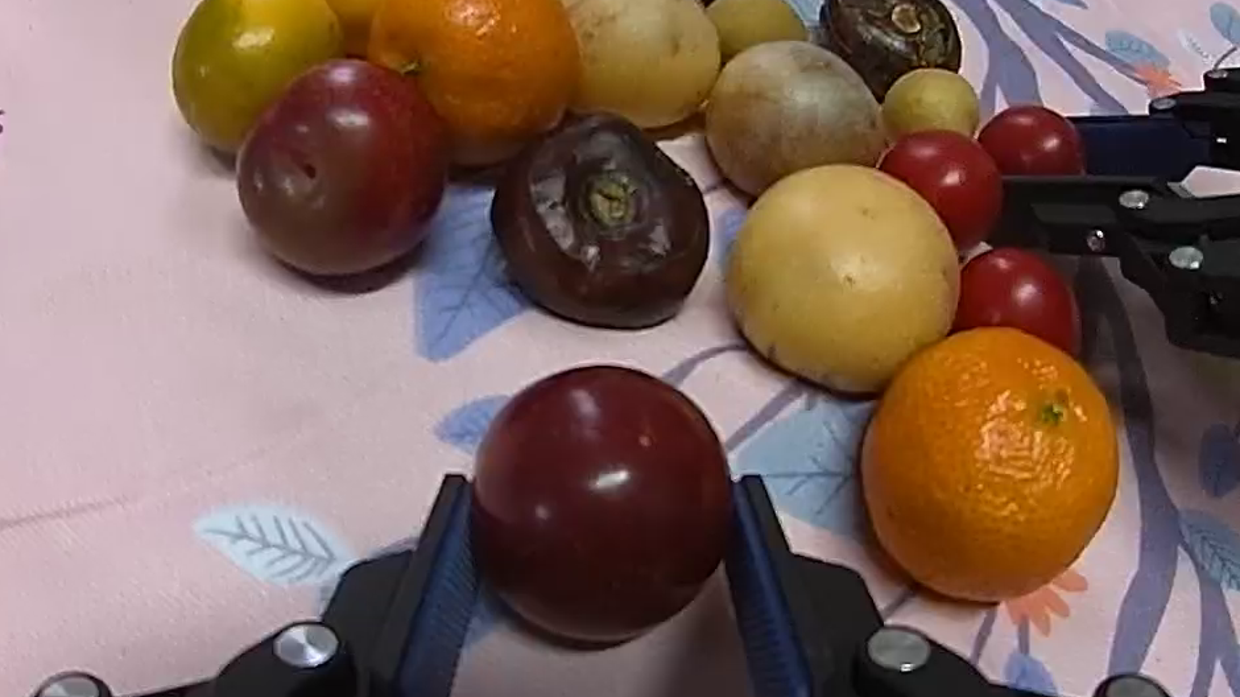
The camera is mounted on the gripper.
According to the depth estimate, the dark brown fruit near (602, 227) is 5.8 inches from the camera.
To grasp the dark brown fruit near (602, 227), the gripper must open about 1.6 inches.
